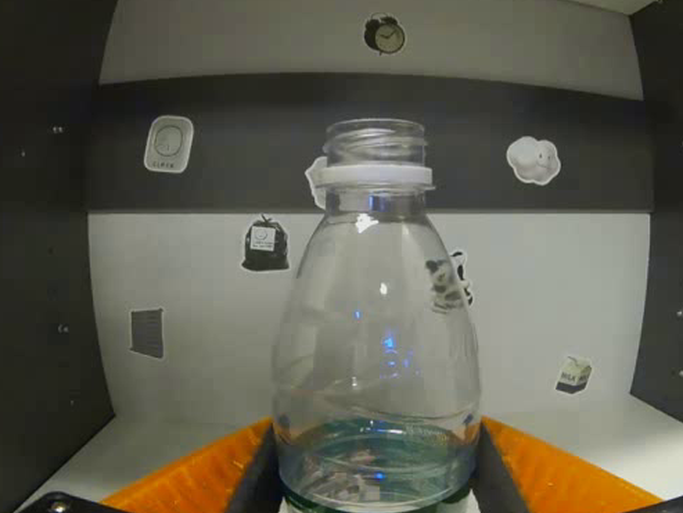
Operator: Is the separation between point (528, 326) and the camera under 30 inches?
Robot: Yep.
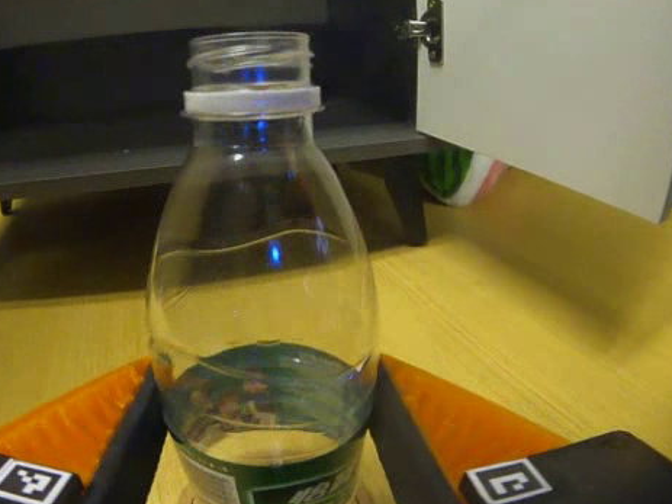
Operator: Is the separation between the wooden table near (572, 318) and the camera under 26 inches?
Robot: Yep.
